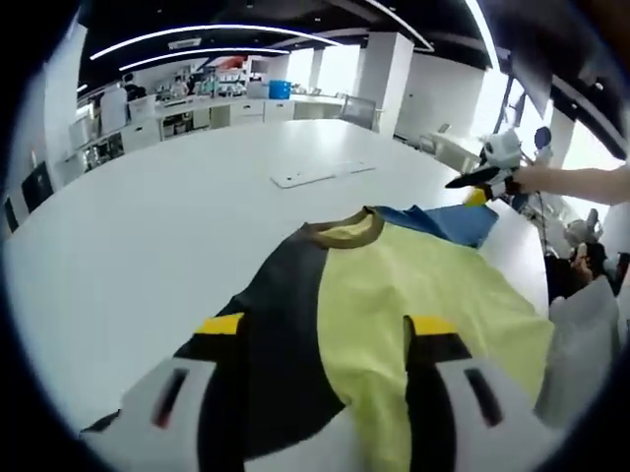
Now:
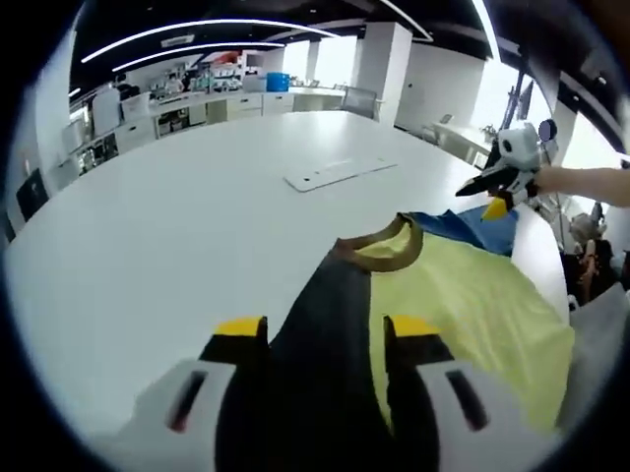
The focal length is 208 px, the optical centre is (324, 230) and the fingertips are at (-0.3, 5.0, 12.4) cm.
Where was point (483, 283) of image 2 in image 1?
[442, 269]
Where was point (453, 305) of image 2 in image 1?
[404, 285]
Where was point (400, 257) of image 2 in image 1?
[357, 239]
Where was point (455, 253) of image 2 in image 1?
[414, 241]
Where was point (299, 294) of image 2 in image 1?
[263, 263]
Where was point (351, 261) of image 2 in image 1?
[313, 239]
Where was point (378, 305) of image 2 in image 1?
[330, 273]
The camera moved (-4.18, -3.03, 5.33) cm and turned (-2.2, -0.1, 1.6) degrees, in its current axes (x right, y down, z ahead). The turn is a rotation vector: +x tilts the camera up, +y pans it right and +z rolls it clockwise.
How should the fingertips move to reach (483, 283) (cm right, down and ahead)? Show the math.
Same point in image 1: (442, 269)
Lens distortion: too large to triangulate
Depth ≈ 21.2 cm
Right of the camera ≈ 21.4 cm
Down from the camera ≈ 7.2 cm
From the fingertips = (right, down, depth) - fingertips = (21.4, 7.2, 21.2) - (-0.3, 5.0, 12.4) = (21.7, 2.2, 8.8) cm
If I closed now, would that point be between the fingertips? no
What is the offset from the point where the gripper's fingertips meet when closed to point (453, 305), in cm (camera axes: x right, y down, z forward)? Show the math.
Same point in image 1: (404, 285)
Lens distortion: too large to triangulate
Depth ≈ 18.4 cm
Right of the camera ≈ 14.0 cm
Down from the camera ≈ 8.1 cm
From the fingertips = (right, down, depth) - fingertips = (14.0, 8.1, 18.4) - (-0.3, 5.0, 12.4) = (14.3, 3.1, 6.0) cm
If I closed now, would that point be between the fingertips? no
